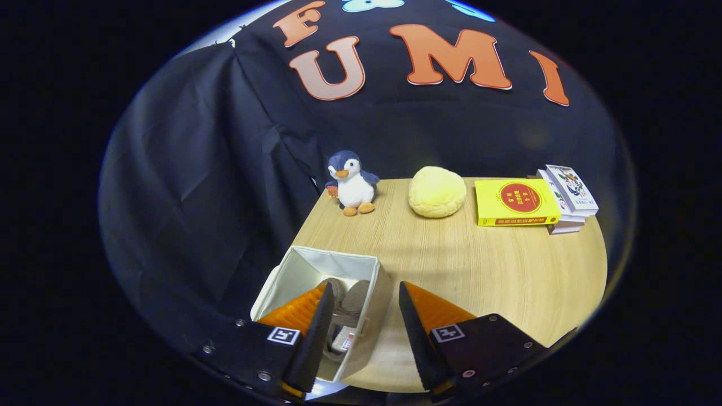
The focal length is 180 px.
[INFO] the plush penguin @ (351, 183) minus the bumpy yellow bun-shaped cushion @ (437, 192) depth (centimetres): 12.4
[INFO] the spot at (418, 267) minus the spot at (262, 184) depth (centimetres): -43.2
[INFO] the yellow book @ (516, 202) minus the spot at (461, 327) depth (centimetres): 34.6
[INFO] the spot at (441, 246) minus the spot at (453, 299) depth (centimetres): 11.8
